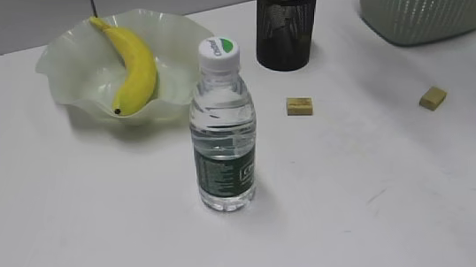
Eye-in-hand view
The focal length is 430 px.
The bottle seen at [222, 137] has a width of 5.7 centimeters.
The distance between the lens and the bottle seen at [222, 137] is 36.7 centimeters.
